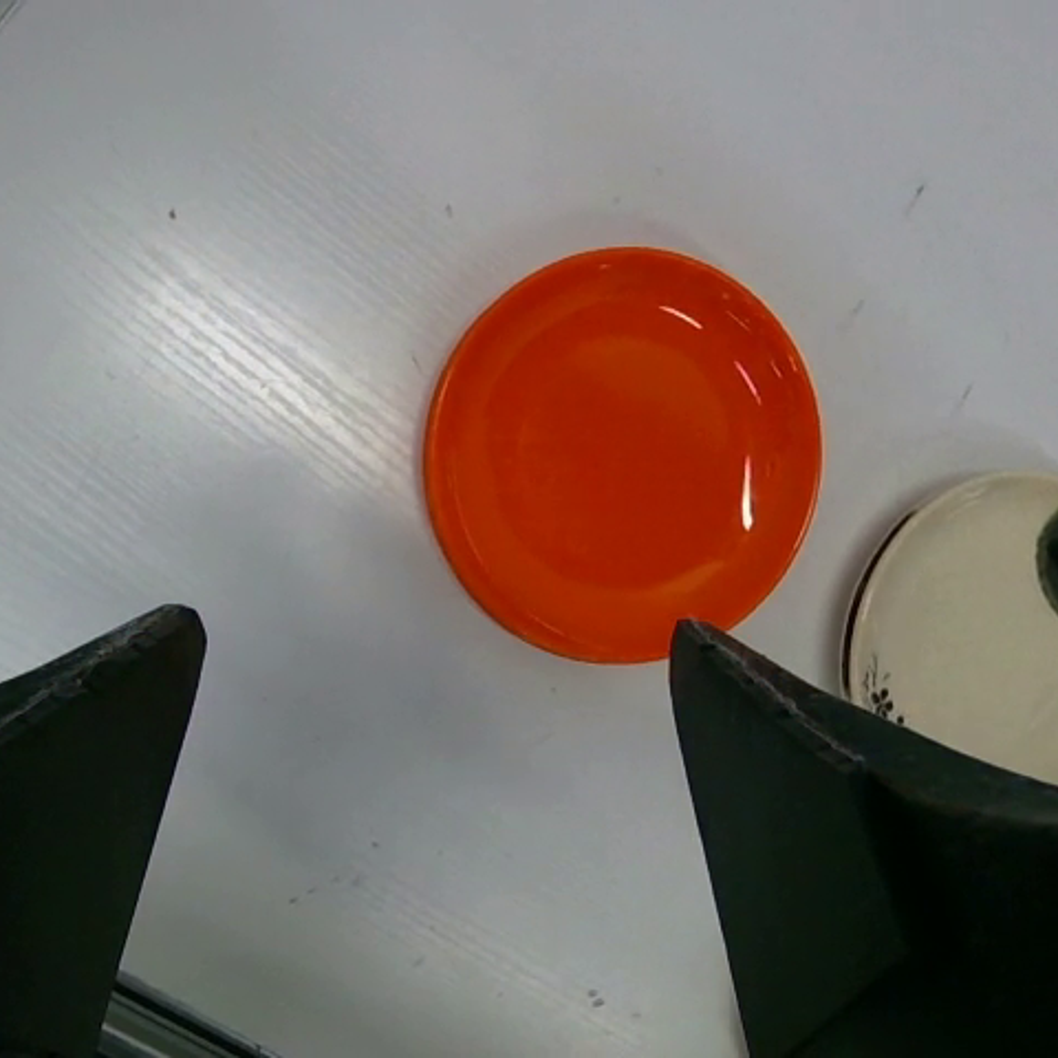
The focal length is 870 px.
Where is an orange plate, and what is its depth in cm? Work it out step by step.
Position in the image: (624, 450)
Edge pixels: (437, 538), (806, 370)
Apparent span = √((806 − 437)² + (538 − 370)²) = 405 px
True span ≈ 15.4 cm
Distance from the camera = focal length × true span / apparent span = 870 × 15.4 / 405 = 33.1 cm
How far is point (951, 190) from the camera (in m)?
0.357
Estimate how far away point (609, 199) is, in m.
0.328
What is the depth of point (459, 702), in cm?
33.1
